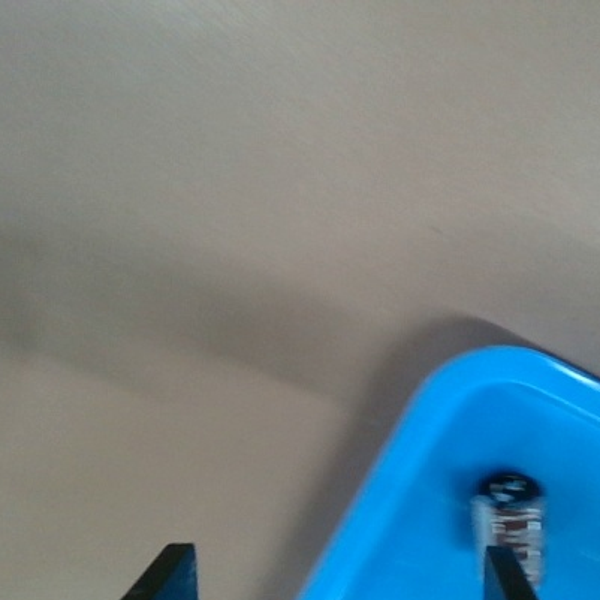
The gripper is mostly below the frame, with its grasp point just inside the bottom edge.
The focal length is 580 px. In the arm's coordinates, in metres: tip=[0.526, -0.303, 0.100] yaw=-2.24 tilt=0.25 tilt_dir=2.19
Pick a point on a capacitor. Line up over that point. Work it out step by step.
Capacitor: at (510, 516)
Going straight down, the gripper lands at: (369, 426)
Gap right in the picture ~ 0.060 m
Gap up in the picture ~ -0.026 m
Picture right, in the arm's axes = (cos(yaw), sin(yaw)) = (cos(-2.24), sin(-2.24)) = (-0.620, -0.784)
Picture up, in the arm's axes = (-sin(yaw), cos(yaw)) = (0.784, -0.620)
Move = gap right * picture right + gap up * picture up = 0.060 * (-0.620, -0.784) + (-0.026) * (0.784, -0.620) = (-0.058, -0.031) m
Target = tip + move = (0.526, -0.303) + (-0.058, -0.031) = (0.468, -0.334) m
Length of the move = sqrt((-0.058)**2 + (-0.031)**2) = 0.066 m
Lined up already (within 0.02 m)? 0.066 >= 0.02, so no
